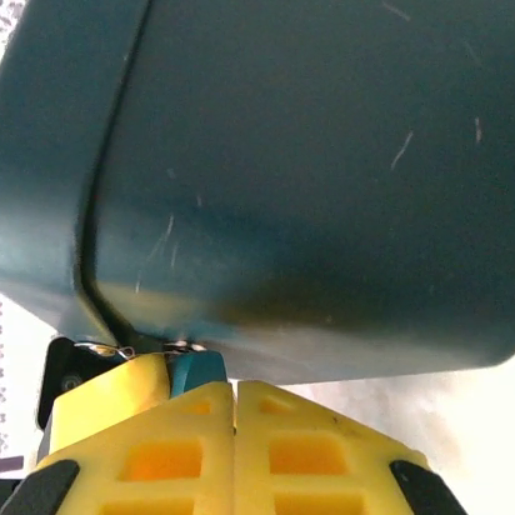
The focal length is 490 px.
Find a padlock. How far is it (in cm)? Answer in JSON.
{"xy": [198, 369], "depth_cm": 11.0}
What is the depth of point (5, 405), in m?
0.662
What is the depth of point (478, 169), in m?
0.064
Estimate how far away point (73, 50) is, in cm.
6.7
